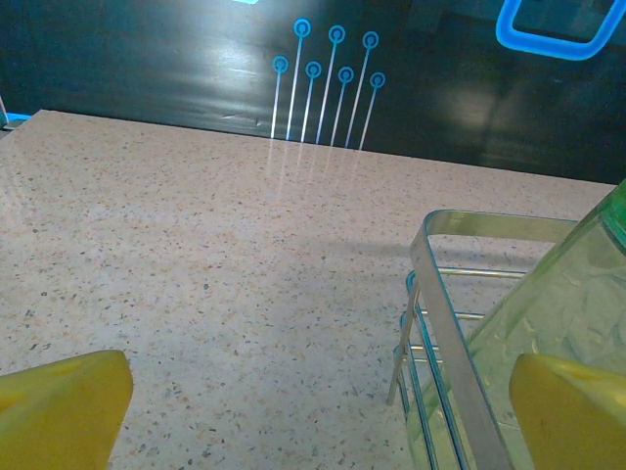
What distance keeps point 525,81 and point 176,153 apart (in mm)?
403

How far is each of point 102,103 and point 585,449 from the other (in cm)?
49.9

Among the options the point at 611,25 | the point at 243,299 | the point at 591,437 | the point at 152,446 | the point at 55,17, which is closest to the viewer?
the point at 591,437

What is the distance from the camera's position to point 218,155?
1.344ft

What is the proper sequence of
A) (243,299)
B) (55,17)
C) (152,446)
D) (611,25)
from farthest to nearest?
(611,25) → (55,17) → (243,299) → (152,446)

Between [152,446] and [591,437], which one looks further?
[152,446]

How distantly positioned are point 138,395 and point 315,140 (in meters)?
0.349

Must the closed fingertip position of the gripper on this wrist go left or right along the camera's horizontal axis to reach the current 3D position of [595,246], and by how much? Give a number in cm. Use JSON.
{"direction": "right", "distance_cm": 7.8}

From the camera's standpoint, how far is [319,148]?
0.461 metres

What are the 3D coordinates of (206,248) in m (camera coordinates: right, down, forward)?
(-0.082, 0.011, 0.295)

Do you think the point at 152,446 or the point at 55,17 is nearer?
the point at 152,446

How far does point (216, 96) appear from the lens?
1.413 ft

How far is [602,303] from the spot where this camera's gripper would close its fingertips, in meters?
0.078

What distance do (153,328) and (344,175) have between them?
0.851 feet

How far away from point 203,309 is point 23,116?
36.7 centimetres

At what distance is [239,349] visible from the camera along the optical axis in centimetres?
23.1

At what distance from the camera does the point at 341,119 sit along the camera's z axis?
1.491 feet

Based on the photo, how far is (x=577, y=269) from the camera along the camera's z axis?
109 mm

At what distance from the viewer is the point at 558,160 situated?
50.3 centimetres

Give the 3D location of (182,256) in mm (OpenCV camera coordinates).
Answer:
(-97, 16, 284)

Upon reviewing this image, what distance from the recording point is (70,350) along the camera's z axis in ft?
0.697

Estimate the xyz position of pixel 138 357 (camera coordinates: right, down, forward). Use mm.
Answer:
(-100, 70, 216)

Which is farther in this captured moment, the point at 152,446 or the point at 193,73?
the point at 193,73

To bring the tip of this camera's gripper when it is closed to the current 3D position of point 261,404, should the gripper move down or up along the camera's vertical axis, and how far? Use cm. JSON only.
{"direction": "down", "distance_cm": 5.9}

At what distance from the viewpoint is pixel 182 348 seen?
0.225 meters

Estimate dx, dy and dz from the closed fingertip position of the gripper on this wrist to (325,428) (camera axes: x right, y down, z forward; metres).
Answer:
(0.005, 0.069, 0.109)

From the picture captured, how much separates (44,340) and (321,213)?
22.9cm
